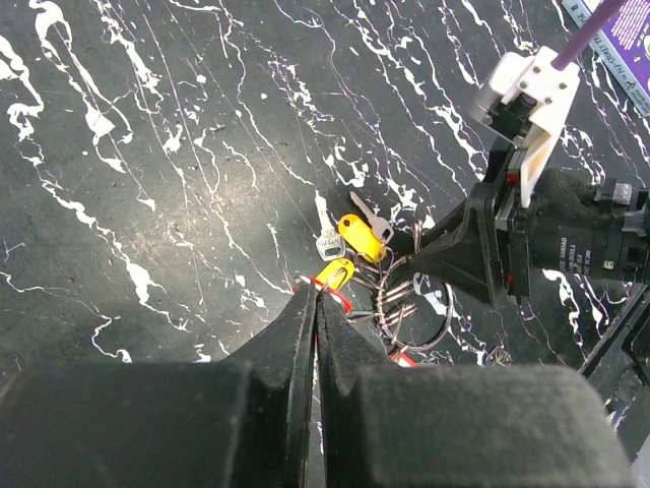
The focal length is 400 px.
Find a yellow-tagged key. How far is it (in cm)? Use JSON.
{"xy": [358, 234], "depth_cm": 33.3}
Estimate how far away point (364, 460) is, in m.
0.033
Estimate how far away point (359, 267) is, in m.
0.336
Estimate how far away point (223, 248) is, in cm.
29.2
